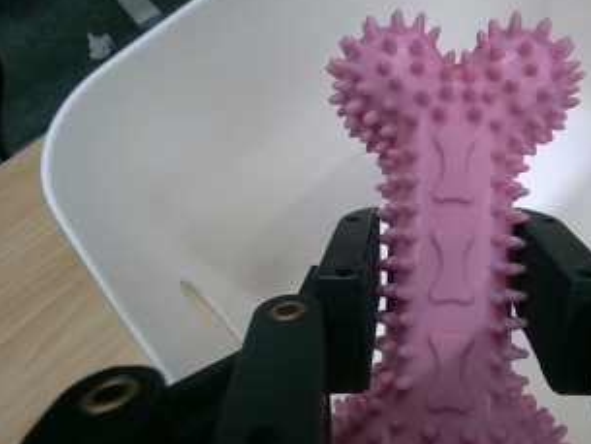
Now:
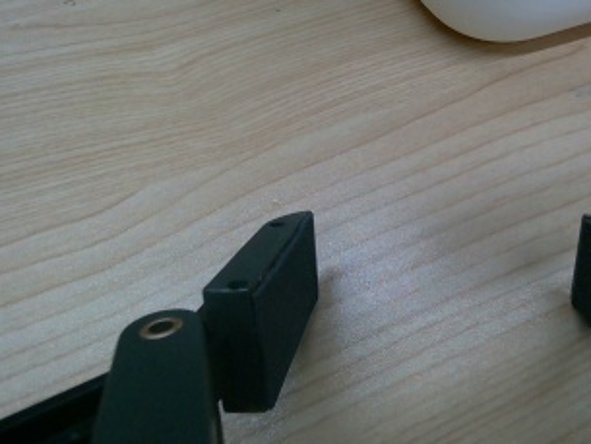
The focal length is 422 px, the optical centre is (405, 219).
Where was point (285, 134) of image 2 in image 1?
out of view
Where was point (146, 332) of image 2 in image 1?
on the gripper
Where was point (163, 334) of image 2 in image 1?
on the gripper
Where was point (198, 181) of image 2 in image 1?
out of view
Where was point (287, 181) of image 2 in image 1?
out of view
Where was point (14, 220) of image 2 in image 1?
out of view
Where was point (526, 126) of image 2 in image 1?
out of view
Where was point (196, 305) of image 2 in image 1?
on the gripper
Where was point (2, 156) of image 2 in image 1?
out of view
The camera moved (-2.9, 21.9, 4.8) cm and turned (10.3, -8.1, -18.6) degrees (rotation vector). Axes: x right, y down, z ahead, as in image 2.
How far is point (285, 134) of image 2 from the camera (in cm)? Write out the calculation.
In image 1: out of view, so can't triangulate
Depth ≈ 13.2 cm
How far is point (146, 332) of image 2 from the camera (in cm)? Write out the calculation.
In image 1: it moves with the camera, so can't triangulate
Depth ≈ 6.1 cm
